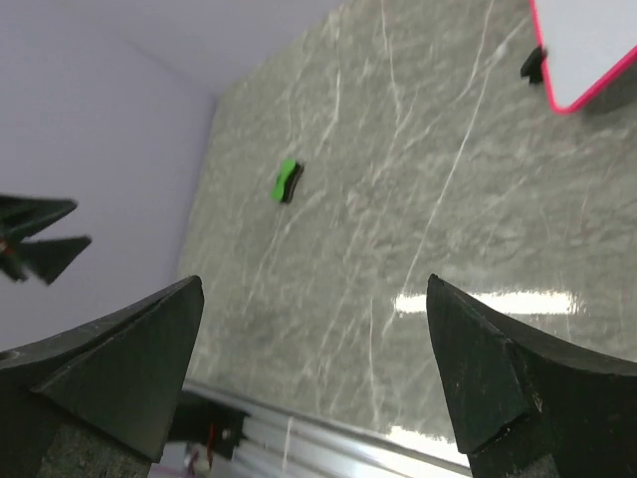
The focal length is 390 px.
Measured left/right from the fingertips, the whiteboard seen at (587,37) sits 0.219 meters to the right.
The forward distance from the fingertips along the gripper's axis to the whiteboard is 0.252 meters.
